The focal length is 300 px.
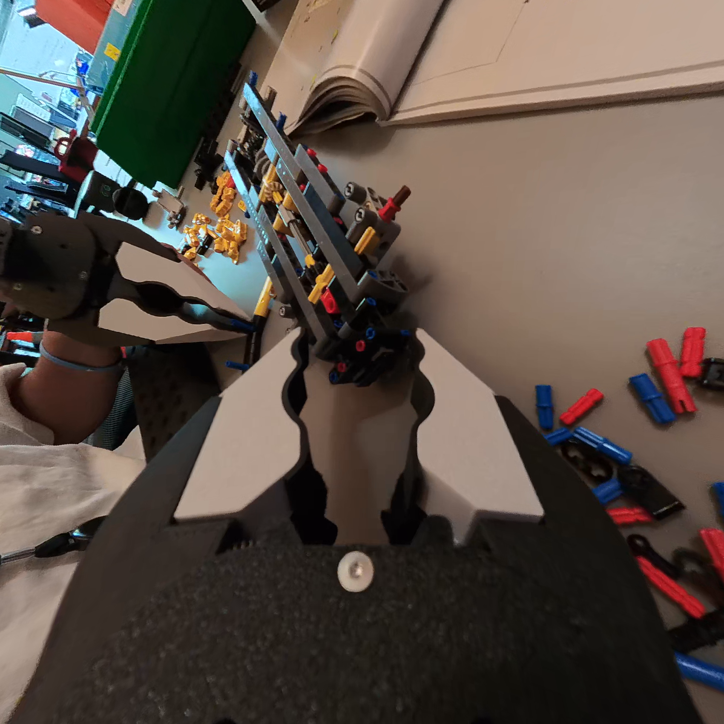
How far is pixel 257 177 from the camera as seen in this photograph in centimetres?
21.6

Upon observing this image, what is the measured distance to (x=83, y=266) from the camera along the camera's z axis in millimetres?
211

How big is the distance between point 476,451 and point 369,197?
0.123 meters

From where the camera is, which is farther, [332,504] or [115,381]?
[115,381]

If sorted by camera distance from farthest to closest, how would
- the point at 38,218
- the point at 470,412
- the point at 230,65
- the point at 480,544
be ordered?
the point at 230,65, the point at 38,218, the point at 470,412, the point at 480,544

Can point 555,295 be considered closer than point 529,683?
No

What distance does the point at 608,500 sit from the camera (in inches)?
3.74

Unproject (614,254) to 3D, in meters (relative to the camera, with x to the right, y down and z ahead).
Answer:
(0.094, -0.040, 0.113)

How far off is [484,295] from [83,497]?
0.356 metres

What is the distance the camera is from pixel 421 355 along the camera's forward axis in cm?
11.5

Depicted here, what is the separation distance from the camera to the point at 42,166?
2348 millimetres

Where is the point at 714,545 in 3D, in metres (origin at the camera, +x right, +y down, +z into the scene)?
(0.091, 0.047, 0.079)

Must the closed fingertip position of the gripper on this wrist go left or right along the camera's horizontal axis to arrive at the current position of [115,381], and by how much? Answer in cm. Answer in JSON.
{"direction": "left", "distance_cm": 30.1}

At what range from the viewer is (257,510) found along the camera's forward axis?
6.4 centimetres

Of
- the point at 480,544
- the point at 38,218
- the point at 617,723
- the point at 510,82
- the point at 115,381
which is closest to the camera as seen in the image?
the point at 617,723

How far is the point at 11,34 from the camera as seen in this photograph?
137.52 inches

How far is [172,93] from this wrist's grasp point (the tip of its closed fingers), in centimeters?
51.7

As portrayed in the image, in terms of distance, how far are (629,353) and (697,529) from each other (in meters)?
0.053

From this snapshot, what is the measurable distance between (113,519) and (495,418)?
91mm

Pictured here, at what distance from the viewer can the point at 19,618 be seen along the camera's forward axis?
19.0 cm

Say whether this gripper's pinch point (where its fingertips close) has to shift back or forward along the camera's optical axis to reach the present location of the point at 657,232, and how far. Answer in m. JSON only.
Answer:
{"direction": "back", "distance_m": 0.045}

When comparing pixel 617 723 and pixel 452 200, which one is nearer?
pixel 617 723

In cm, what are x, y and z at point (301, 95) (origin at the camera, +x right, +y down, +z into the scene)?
(-5.7, -25.3, 28.8)

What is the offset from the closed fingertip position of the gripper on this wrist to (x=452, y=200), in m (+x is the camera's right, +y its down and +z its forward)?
(0.049, -0.072, 0.011)

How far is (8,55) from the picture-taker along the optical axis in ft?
11.589

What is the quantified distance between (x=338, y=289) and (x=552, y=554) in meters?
0.126

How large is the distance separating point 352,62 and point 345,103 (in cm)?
3.6
